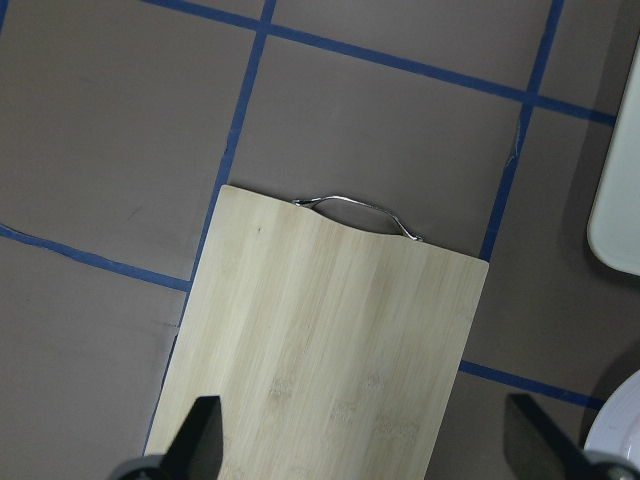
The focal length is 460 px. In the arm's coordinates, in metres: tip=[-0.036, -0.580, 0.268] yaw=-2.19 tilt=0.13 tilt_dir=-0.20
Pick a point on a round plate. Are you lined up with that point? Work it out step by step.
Round plate: pixel (614, 434)
Where the gripper would land: (351, 308)
Gap right in the picture ≈ 0.219 m
Gap up in the picture ≈ -0.104 m
Picture right, in the arm's axes = (cos(yaw), sin(yaw)) = (cos(-2.19), sin(-2.19)) = (-0.580, -0.814)
Picture up, in the arm's axes = (-sin(yaw), cos(yaw)) = (0.814, -0.580)
Move = gap right × picture right + gap up × picture up = 0.219 × (-0.580, -0.814) + (-0.104) × (0.814, -0.580) = (-0.212, -0.118) m
New position = tip + move = (-0.036, -0.580) + (-0.212, -0.118) = (-0.248, -0.698) m
Distance to move = √((-0.212)² + (-0.118)²) = 0.243 m
Lined up (within 0.02 m)? 0.243 ≥ 0.02, so no
